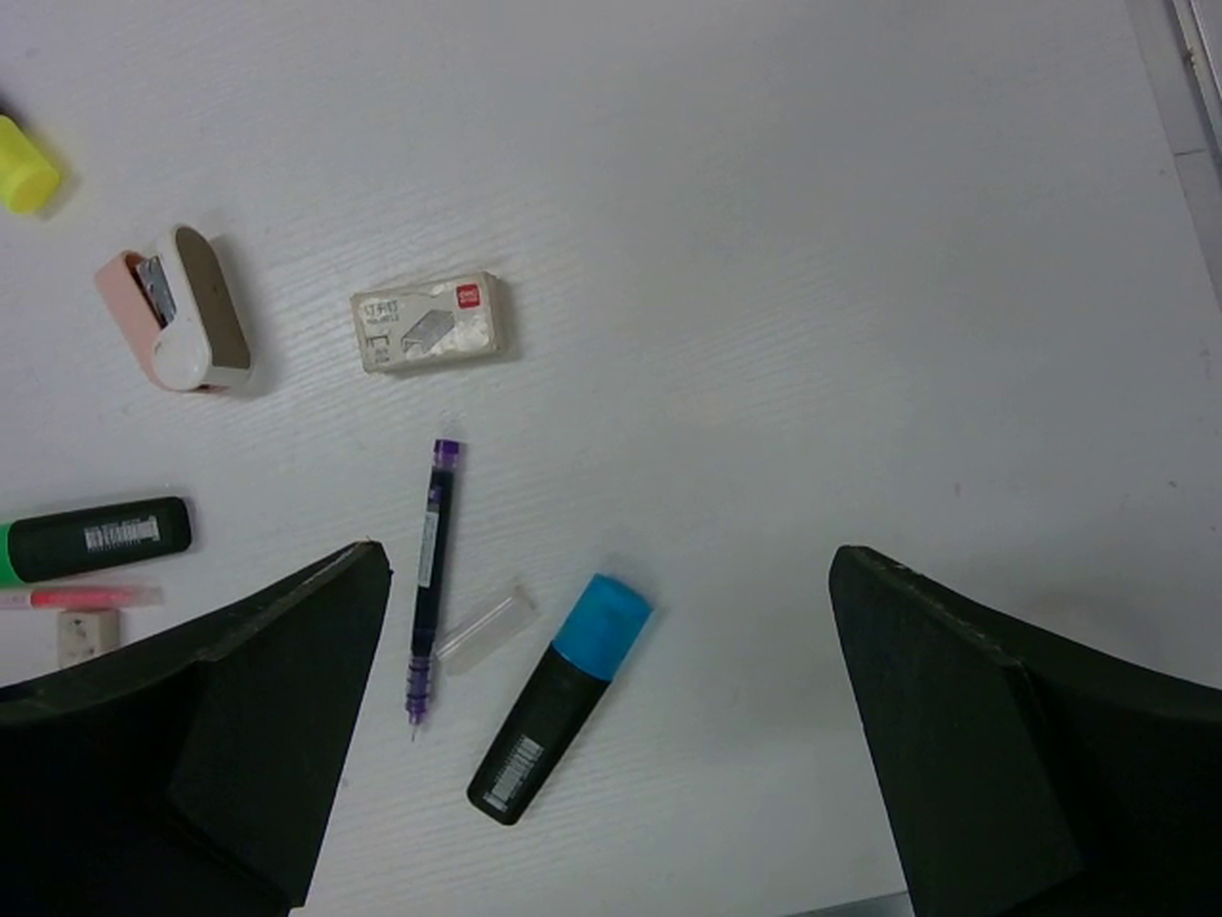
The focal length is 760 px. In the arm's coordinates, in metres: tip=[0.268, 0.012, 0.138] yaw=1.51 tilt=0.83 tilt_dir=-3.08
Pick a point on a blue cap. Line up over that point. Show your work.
Blue cap: at (608, 616)
Spot straight below the gripper: (658, 498)
Error right in the image ≈ -0.017 m
Error up in the image ≈ -0.042 m
Image right, in the arm's axes = (cos(yaw), sin(yaw)) = (cos(1.51), sin(1.51)) = (0.061, 0.998)
Image up, in the arm's axes = (-sin(yaw), cos(yaw)) = (-0.998, 0.061)
Move = error right · image right + error up · image up = -0.017 · (0.061, 0.998) + (-0.042) · (-0.998, 0.061) = (0.041, -0.020) m
Target = tip + move = (0.268, 0.012) + (0.041, -0.020) = (0.309, -0.008) m
Distance to move = √(0.041² + (-0.020)²) = 0.046 m
Lined up to begin with (within 0.02 m)? 0.046 ≥ 0.02, so no
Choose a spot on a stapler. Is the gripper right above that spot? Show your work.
Stapler: at (167, 300)
Spot straight below the gripper: (658, 498)
Error right in the image ≈ -0.186 m
Error up in the image ≈ 0.077 m
Image right, in the arm's axes = (cos(yaw), sin(yaw)) = (cos(1.51), sin(1.51)) = (0.061, 0.998)
Image up, in the arm's axes = (-sin(yaw), cos(yaw)) = (-0.998, 0.061)
Move = error right · image right + error up · image up = -0.186 · (0.061, 0.998) + 0.077 · (-0.998, 0.061) = (-0.088, -0.181) m
Target = tip + move = (0.268, 0.012) + (-0.088, -0.181) = (0.180, -0.169) m
Distance to move = √((-0.088)² + (-0.181)²) = 0.201 m
Lined up (within 0.02 m)? 0.201 ≥ 0.02, so no
